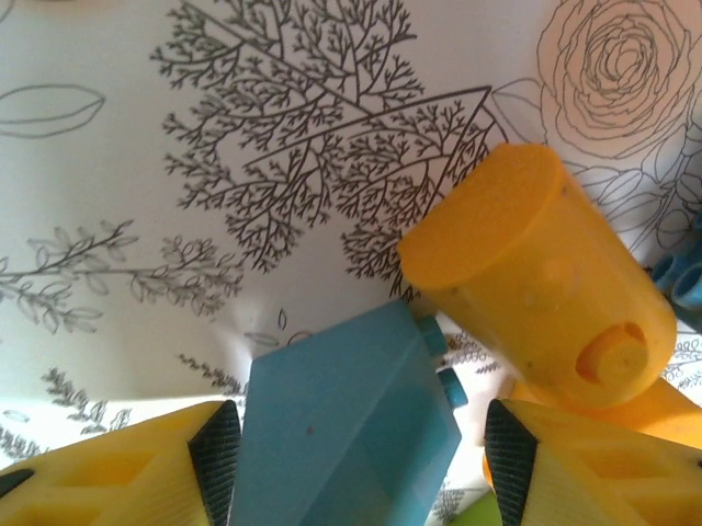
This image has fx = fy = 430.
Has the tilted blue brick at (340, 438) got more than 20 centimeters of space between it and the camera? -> No
